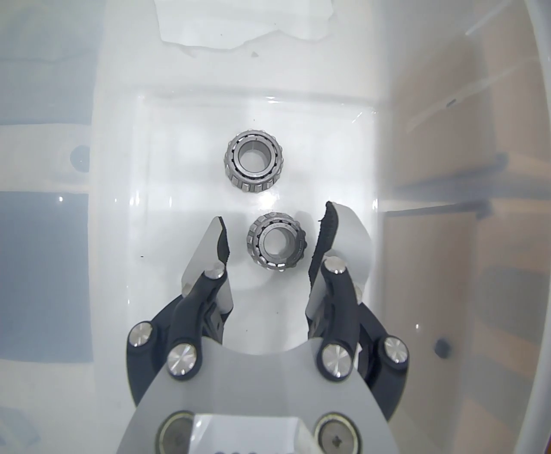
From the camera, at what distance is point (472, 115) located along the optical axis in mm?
84

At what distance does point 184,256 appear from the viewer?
0.447 feet

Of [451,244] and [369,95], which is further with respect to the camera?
[369,95]

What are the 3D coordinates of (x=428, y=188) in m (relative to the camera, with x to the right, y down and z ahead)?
(0.089, -0.017, 0.110)

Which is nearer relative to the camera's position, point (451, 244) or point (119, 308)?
point (451, 244)

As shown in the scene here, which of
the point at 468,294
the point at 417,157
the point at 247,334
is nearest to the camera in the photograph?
the point at 468,294

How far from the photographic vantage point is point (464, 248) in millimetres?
90

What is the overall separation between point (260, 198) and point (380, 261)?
97 millimetres

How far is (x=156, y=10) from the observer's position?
0.13 metres

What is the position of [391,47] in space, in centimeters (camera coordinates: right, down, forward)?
(9.3, -13.2, 14.6)

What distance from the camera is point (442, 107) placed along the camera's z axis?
0.325ft

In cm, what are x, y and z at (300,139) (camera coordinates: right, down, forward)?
(2.2, -5.6, 14.3)

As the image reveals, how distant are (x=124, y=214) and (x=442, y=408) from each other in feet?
0.70

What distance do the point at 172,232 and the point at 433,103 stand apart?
17.2 cm

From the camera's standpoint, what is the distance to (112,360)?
0.13m

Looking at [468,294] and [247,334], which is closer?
[468,294]

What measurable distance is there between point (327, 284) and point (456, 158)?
89 mm

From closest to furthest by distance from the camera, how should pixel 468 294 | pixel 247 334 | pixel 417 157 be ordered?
1. pixel 468 294
2. pixel 417 157
3. pixel 247 334

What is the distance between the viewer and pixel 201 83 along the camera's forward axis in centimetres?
13.7

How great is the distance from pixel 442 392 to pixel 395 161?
0.13 metres

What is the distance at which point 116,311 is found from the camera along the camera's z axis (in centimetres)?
13.2

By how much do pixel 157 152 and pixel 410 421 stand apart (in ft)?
0.76

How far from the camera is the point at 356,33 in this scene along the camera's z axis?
146 millimetres
